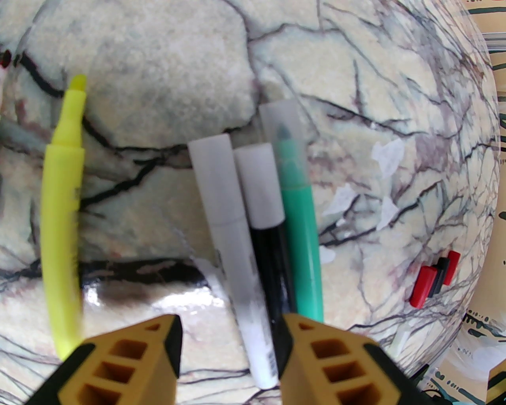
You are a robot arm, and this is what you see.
Cutting a strip off one side of this photo to lose the white marker pen at (211,154) but keep the yellow pen at (64,161), which side should I cut, left or right? Format: JSON

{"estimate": "right"}

Which side edge, right or left, would the yellow pen at (64,161) leave the frame through if it took the shortest horizontal path out? Format: JSON

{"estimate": "left"}

Which gripper side, right or left, should face away from the red pen cap at (427,273) for a sideways push, as the camera sees it? Format: JSON

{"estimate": "left"}

Would the test x < width / 2 evaluate to true for the red pen cap at (427,273)? Format: JSON

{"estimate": "no"}

In a camera frame with z pointing forward, is the z-offset from the white marker pen at (211,154) to the red pen cap at (427,273) positive or negative? Format: JSON

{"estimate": "positive"}

Moving at the same steady speed straight from the camera, which could the gripper reach last, the yellow pen at (64,161) or the red pen cap at (427,273)? Format: JSON

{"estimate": "the red pen cap"}

